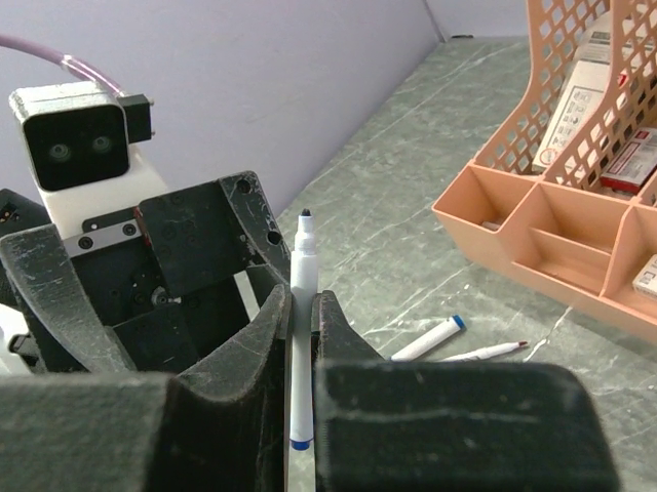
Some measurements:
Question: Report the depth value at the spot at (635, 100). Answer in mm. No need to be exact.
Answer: 428

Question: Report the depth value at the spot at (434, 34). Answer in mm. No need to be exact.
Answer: 845

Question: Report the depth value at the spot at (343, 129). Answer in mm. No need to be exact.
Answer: 819

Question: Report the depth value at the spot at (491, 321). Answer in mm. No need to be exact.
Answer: 437

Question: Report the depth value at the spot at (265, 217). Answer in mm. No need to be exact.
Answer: 223

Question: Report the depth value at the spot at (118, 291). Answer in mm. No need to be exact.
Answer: 196

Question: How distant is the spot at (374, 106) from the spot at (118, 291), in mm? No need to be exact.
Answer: 720

